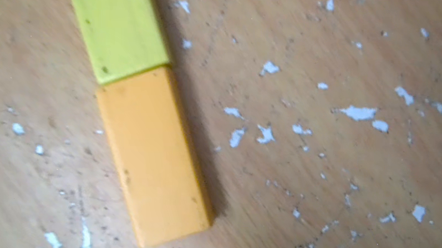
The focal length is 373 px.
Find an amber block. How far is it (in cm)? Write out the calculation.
Location: (157, 159)
Edge pixels: (116, 169), (193, 146)
Size in pixels = sqrt((193 - 116)^2 + (169 - 146)^2) = 80 px
True size ≈ 3.0 cm
Depth = focal length * true size / size in pixels = 373 * 3.0 / 80 = 14.0 cm
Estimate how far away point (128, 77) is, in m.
0.142
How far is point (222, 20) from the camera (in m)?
0.155
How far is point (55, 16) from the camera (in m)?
0.155
